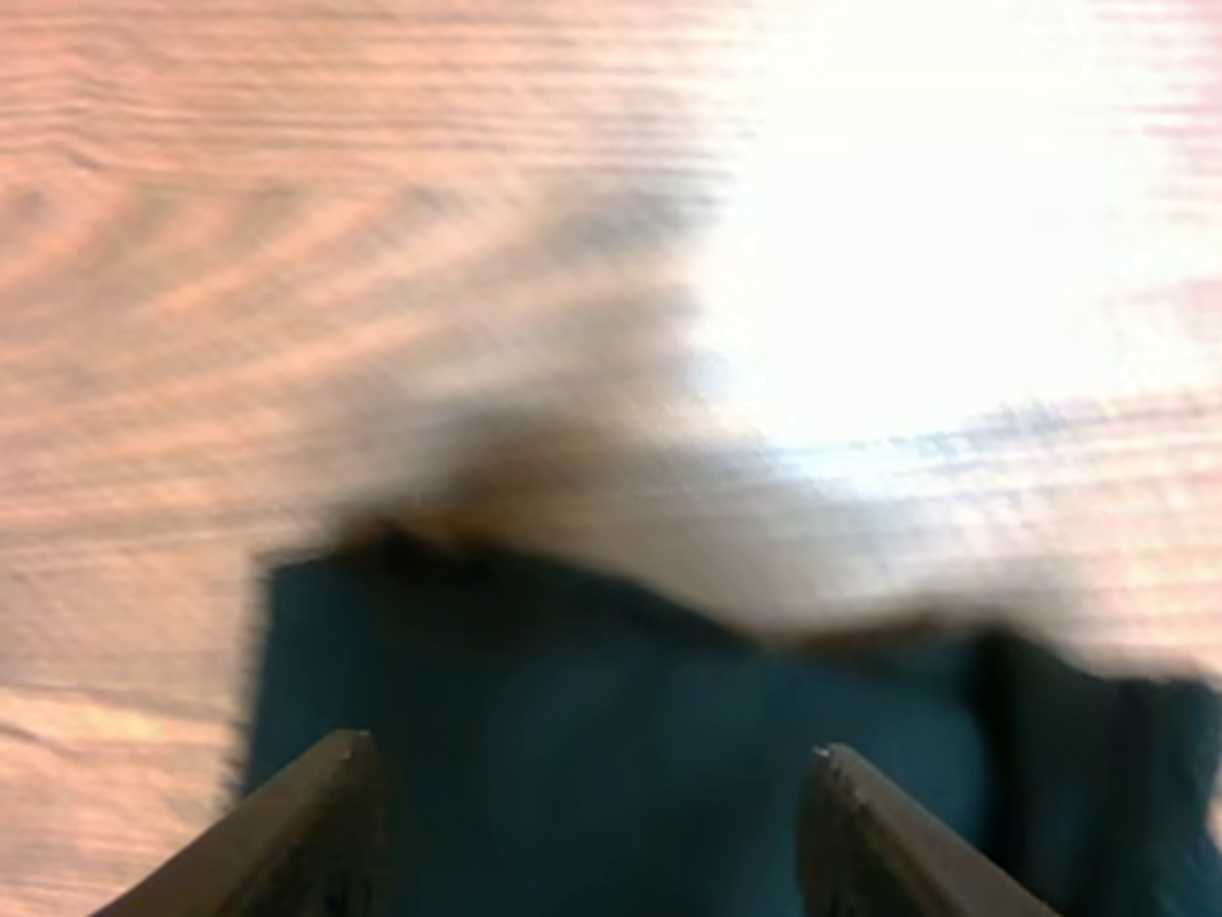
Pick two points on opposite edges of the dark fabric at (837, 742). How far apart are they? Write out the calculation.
Physical size ≈ 21.5 cm
Opposite edges: (253, 742), (1220, 742)
Size in the image = 1220 - 253 = 967 px
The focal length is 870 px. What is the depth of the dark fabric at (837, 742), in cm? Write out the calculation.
Depth = focal length · physical size / size in the image = 870 · 21.5 / 967 = 19.3 cm
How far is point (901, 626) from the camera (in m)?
0.193
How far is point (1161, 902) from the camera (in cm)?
18.2
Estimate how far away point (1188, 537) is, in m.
0.186
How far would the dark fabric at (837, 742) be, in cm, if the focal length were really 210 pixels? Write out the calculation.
Depth = focal length · physical size / size in the image = 210 · 21.5 / 967 = 4.7 cm
